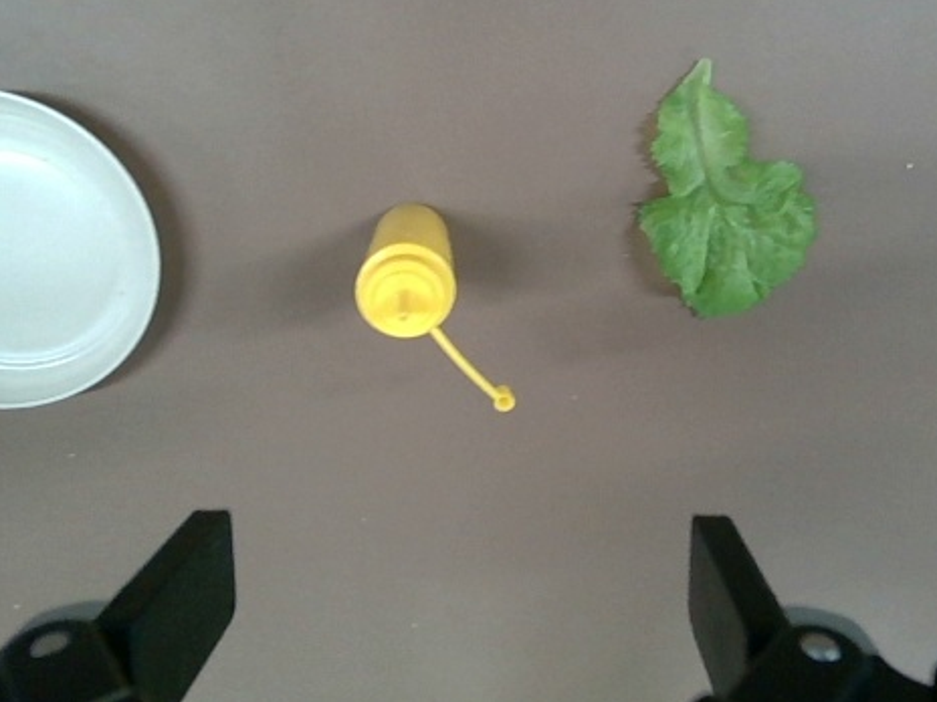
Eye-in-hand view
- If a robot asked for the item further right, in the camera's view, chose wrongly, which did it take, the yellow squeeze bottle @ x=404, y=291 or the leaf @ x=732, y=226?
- the yellow squeeze bottle
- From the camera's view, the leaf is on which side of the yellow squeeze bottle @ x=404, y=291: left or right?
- right
